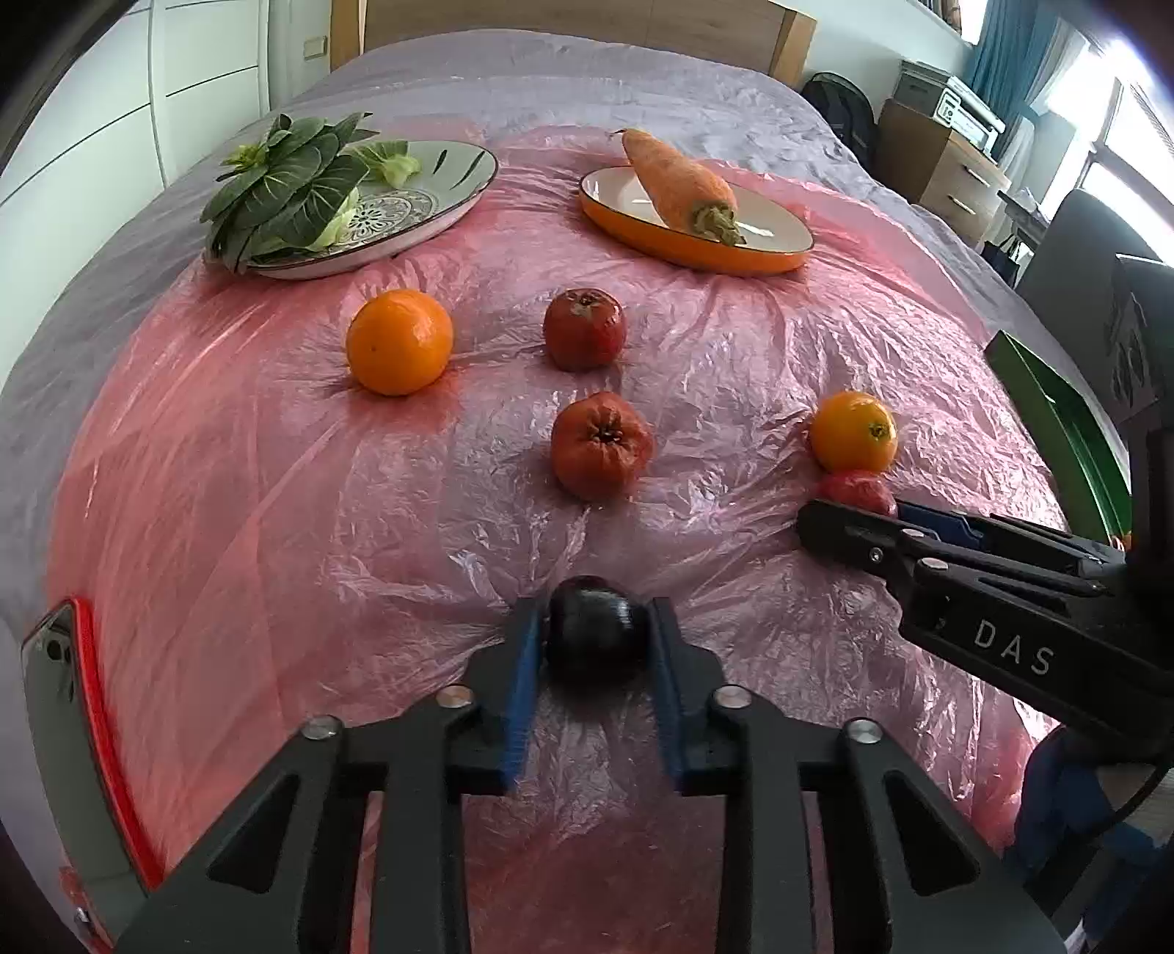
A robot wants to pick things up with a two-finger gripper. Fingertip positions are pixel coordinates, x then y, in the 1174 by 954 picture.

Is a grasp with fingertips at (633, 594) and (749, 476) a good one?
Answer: No

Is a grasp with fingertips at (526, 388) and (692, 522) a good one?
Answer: Yes

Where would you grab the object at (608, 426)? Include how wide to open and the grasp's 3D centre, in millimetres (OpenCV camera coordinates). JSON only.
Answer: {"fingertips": [[525, 400], [680, 514]], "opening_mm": 62, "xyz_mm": [3, -13, 137]}

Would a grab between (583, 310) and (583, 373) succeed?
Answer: Yes

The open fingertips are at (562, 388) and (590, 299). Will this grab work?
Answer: Yes

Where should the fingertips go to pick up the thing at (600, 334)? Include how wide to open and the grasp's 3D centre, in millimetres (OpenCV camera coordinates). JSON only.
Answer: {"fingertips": [[486, 330], [674, 343]], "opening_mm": 75, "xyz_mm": [-2, -62, 167]}

